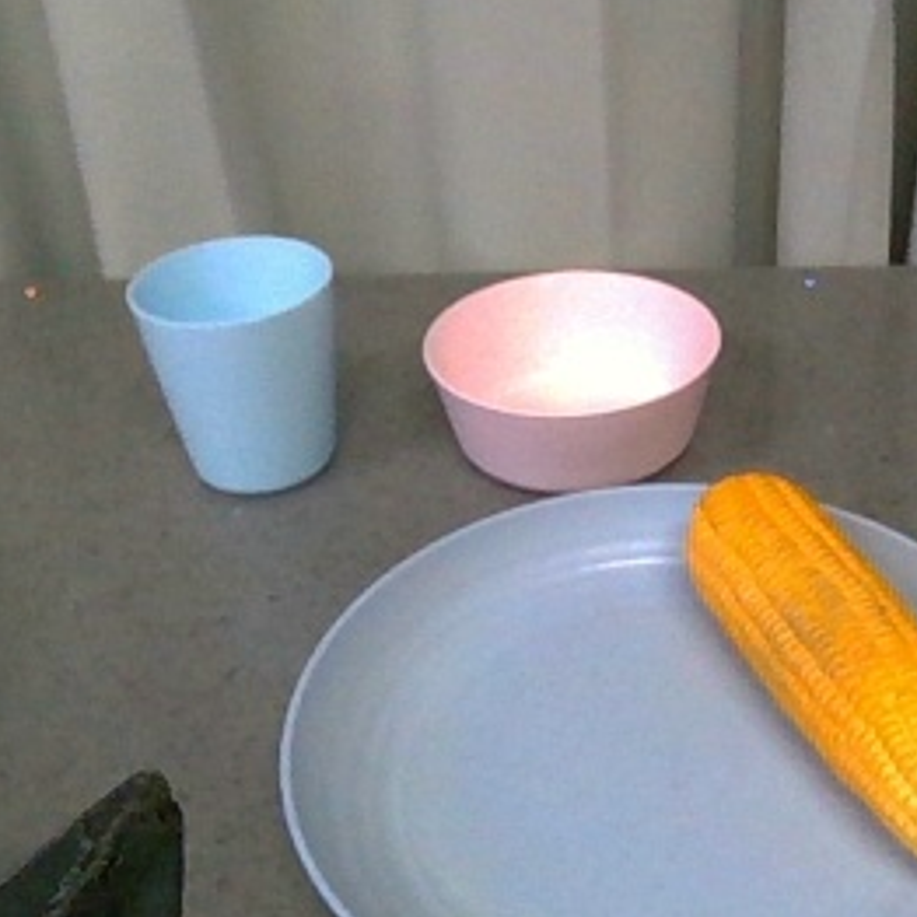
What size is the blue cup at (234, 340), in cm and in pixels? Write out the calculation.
True size ≈ 10.6 cm
Edges: (225, 238), (248, 496)
Size in the image = sqrt((248 - 225)^2 + (496 - 238)^2) = 259 px
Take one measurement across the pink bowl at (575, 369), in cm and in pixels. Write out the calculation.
True size ≈ 11.2 cm
Edges: (432, 381), (708, 381)
Size in the image = 708 - 432 = 276 px
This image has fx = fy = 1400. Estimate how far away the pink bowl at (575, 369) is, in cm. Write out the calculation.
Depth = focal length * true size / size in the image = 1400 * 11.2 / 276 = 56.8 cm
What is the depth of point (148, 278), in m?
0.537
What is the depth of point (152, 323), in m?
0.510
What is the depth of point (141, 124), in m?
0.675
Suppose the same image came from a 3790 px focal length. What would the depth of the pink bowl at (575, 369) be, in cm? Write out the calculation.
Depth = focal length * true size / size in the image = 3790 * 11.2 / 276 = 153.8 cm
